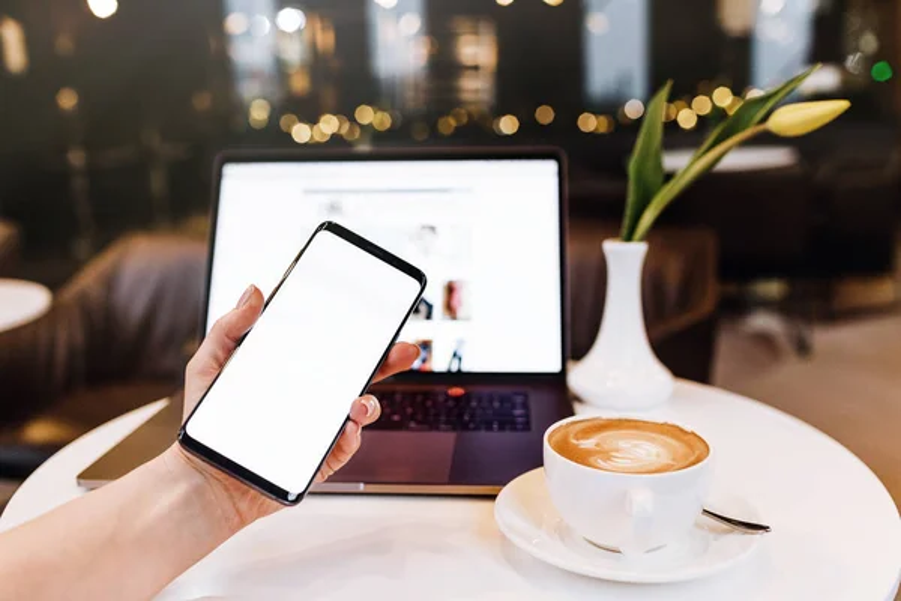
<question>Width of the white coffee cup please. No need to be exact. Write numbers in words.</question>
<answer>ninety-two millimetres</answer>
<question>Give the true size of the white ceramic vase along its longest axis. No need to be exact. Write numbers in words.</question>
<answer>one hundred thirty-seven millimetres</answer>
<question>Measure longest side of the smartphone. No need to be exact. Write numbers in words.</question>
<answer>one hundred seventy-three millimetres</answer>
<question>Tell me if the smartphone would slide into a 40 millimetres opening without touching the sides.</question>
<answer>nope</answer>
